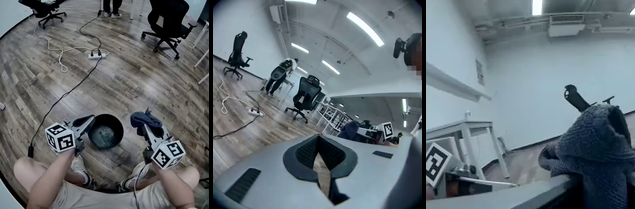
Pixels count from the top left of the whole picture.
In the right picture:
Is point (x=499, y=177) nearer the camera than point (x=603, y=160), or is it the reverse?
point (x=603, y=160)
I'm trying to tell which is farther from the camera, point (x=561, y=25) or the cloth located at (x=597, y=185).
point (x=561, y=25)
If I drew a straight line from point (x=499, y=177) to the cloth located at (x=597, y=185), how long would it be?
2.32 meters
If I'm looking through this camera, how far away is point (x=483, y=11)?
3.15 meters
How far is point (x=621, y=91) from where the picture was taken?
3.79 meters
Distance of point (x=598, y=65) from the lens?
3.94 meters
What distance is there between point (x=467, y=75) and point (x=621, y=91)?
3.87 meters
